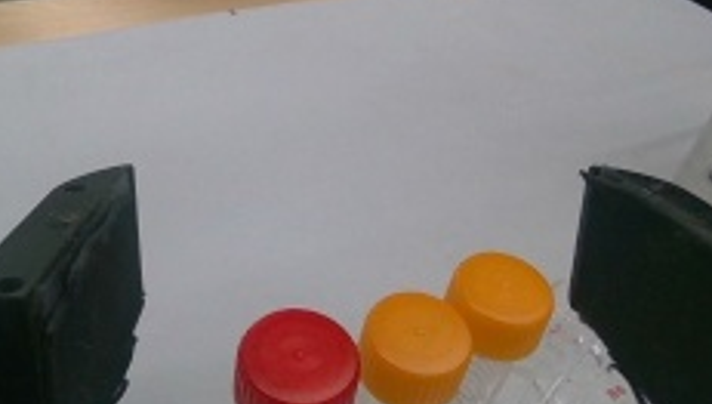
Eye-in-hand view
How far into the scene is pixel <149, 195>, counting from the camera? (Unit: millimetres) 317 mm
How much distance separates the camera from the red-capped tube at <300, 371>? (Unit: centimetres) 11.0 cm
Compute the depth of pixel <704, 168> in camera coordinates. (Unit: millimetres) 344 mm
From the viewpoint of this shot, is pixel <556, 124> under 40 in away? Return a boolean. true
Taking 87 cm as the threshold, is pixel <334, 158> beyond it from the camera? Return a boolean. false
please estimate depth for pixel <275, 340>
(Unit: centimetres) 11.3 cm
